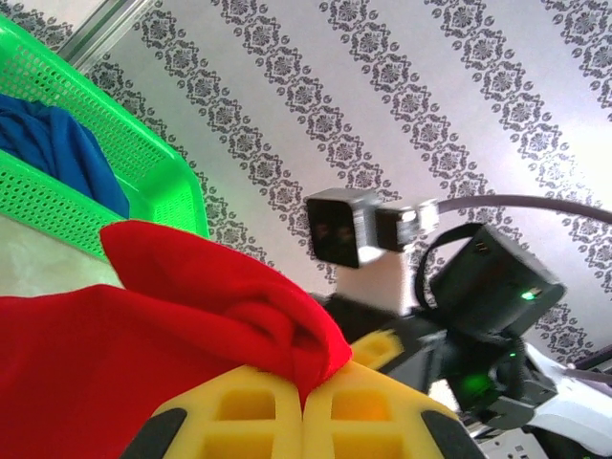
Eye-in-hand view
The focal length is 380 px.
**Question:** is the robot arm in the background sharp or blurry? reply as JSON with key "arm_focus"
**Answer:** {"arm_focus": "blurry"}

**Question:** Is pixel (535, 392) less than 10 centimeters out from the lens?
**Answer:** No

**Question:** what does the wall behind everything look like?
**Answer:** It's a pale wall with stripes of dark ornate floral pattern.

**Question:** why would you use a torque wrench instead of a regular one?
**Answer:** It lets you tighten a bolt to a set torque so you don't over- or under-tighten it.

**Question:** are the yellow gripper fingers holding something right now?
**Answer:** Yes, they're pinching a piece of red cloth.

